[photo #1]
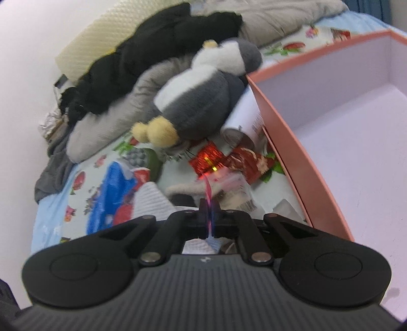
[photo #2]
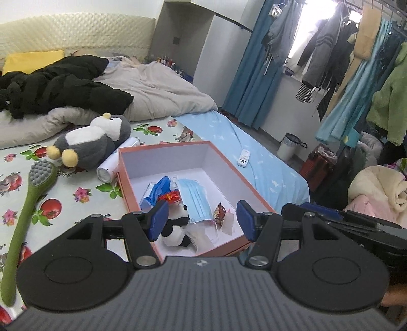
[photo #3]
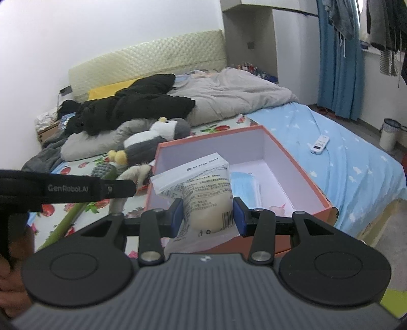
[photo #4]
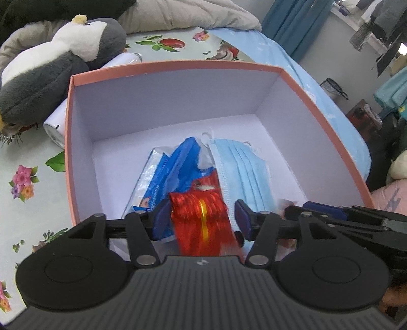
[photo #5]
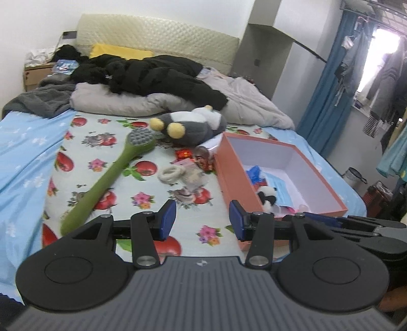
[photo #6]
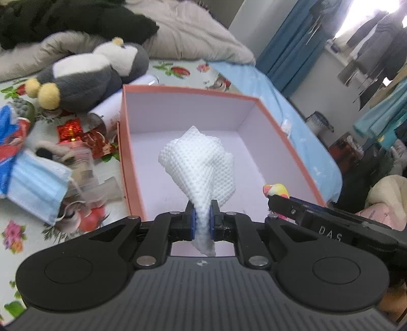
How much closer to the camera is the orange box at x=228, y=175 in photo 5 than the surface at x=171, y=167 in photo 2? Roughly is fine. 114 millimeters
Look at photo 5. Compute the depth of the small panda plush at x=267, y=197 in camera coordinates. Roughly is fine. 479 millimeters
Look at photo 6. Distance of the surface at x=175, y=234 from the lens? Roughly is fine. 92 millimeters
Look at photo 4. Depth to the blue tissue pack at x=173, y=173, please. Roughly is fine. 199 millimeters
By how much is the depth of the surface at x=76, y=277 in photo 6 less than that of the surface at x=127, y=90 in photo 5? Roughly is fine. 759 millimeters
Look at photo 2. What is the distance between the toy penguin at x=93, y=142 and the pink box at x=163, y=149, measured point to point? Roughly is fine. 213 millimeters
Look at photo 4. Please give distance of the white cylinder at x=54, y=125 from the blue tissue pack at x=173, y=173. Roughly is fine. 166 millimeters
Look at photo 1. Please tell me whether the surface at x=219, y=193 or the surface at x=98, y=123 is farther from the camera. the surface at x=98, y=123
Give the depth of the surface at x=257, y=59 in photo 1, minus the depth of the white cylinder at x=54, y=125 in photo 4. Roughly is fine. 168 millimeters
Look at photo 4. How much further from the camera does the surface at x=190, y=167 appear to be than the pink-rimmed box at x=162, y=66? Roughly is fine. 34 millimeters
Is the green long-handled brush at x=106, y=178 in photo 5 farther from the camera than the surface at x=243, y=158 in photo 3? no
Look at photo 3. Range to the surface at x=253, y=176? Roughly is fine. 508 millimeters
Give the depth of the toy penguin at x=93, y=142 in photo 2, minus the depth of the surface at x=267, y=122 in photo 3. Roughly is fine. -310 millimeters
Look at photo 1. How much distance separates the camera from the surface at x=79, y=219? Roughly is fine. 393 millimeters
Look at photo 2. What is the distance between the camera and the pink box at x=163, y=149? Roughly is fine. 565 millimeters
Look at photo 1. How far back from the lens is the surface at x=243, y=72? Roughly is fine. 340 millimeters
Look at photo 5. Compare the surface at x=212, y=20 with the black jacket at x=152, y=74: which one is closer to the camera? the black jacket at x=152, y=74
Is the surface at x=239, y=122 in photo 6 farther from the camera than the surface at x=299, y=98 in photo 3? no
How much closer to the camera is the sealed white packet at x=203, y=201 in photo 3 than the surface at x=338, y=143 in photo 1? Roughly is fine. 77 millimeters
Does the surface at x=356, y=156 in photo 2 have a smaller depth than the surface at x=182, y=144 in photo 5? no
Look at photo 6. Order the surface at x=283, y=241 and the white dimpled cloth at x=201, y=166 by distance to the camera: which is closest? the surface at x=283, y=241
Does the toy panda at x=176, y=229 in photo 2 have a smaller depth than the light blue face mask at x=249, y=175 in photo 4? no
